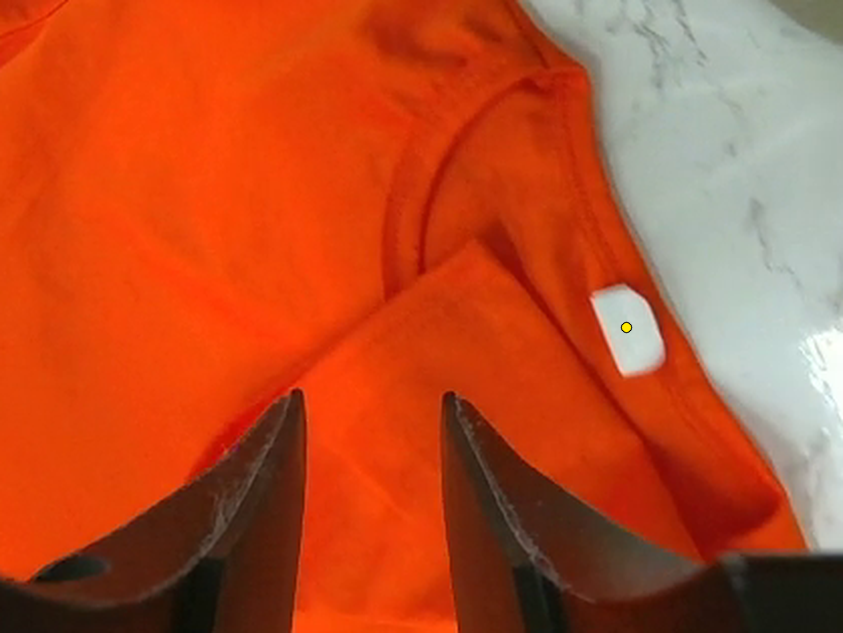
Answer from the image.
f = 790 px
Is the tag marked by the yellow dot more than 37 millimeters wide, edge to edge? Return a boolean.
false
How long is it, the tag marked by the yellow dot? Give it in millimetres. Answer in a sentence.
In real life, the tag marked by the yellow dot is about 28 millimeters long.
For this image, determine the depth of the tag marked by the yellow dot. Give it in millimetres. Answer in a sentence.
The tag marked by the yellow dot sits 244 millimeters from the camera.
